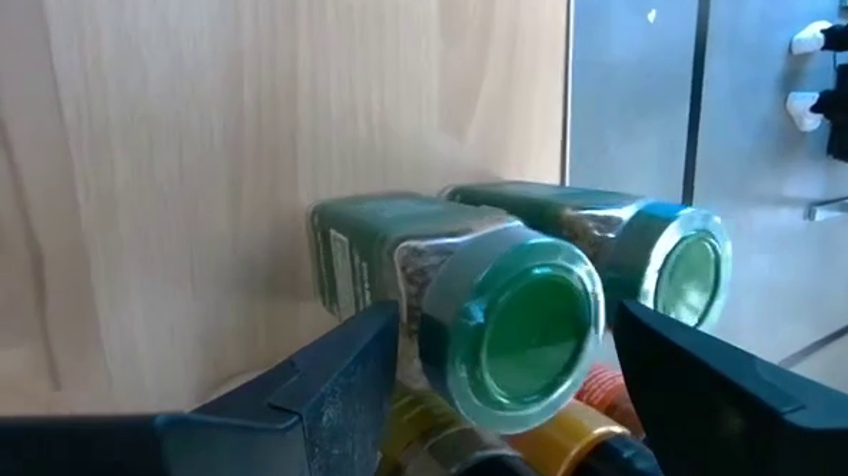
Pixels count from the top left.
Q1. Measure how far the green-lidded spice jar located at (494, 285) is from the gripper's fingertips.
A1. Approximately 1.6 cm.

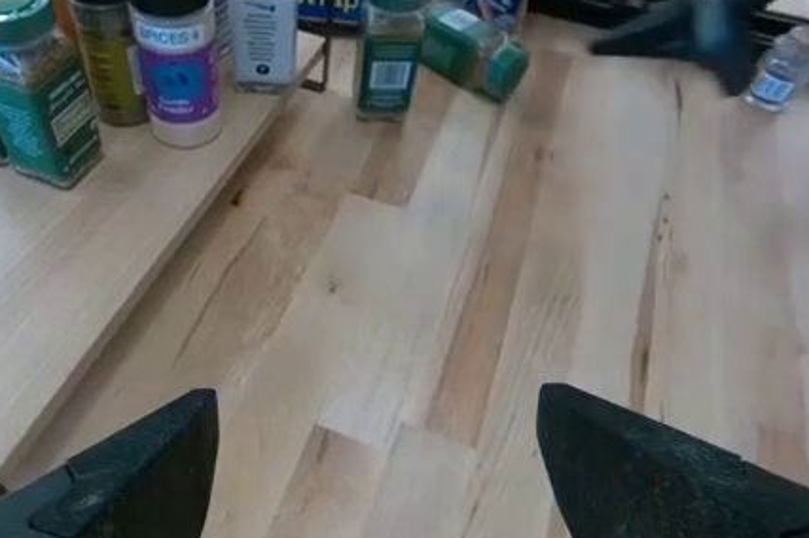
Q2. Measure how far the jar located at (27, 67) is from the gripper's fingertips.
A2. Approximately 29.3 cm.

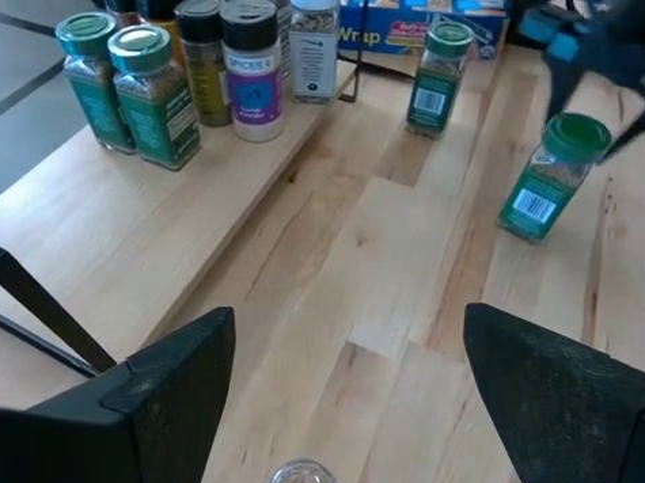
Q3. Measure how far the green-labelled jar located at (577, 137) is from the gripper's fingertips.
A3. Approximately 30.4 cm.

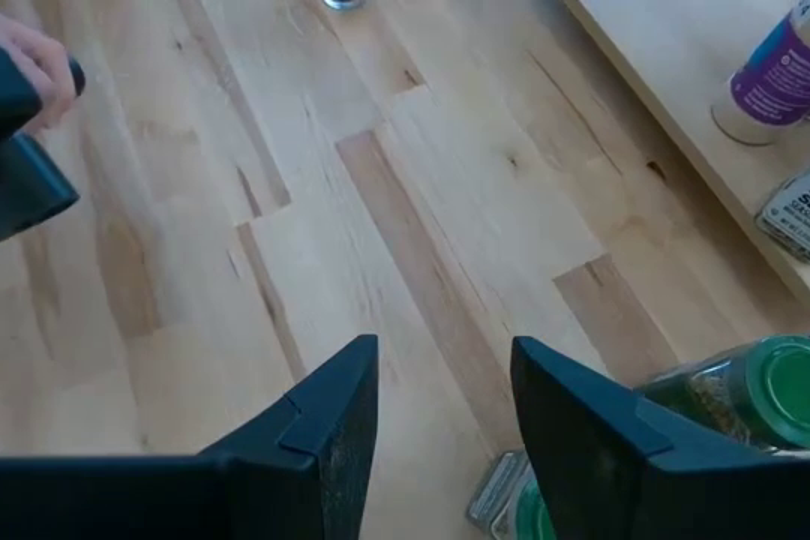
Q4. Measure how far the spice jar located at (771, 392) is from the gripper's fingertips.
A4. Approximately 15.7 cm.

